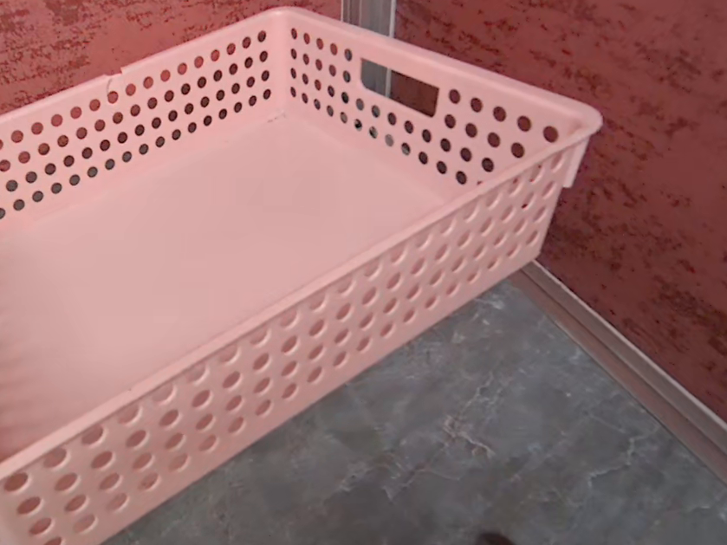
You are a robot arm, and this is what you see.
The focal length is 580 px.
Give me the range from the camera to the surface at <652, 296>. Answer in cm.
39.1 centimetres
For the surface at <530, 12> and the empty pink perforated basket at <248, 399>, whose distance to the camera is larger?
the surface at <530, 12>
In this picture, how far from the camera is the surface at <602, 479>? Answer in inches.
11.3 inches
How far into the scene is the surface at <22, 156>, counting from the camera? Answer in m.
0.354 metres
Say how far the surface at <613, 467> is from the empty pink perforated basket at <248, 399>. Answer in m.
0.152 metres
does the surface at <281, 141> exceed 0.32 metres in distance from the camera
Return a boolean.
true
